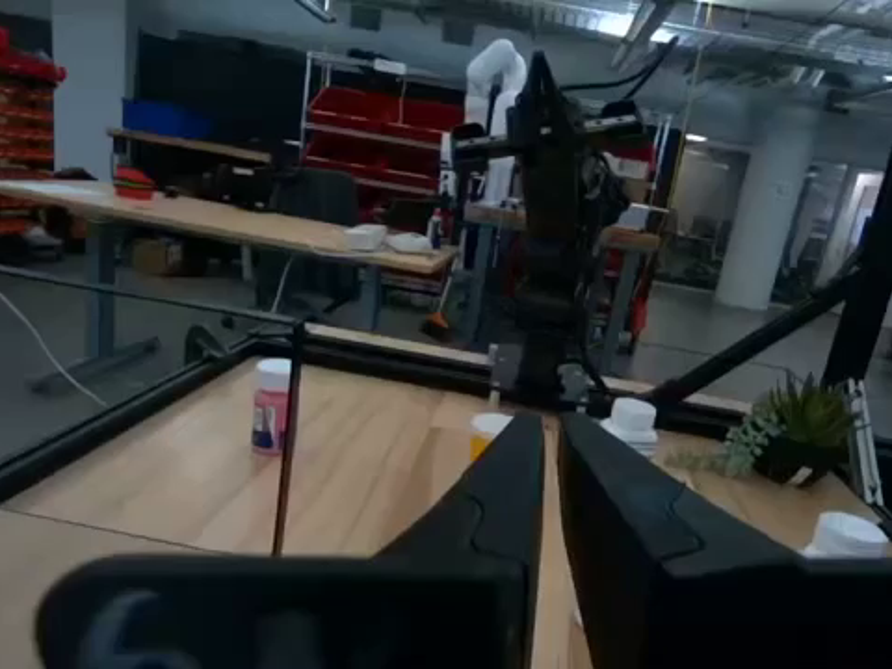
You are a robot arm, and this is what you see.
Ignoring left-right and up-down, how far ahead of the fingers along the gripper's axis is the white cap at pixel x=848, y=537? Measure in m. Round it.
0.22 meters
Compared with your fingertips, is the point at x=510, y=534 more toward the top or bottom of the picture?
Bottom
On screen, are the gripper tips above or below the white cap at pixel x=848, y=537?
Above
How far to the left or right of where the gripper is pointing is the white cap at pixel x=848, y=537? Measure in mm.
Right: 211 millimeters
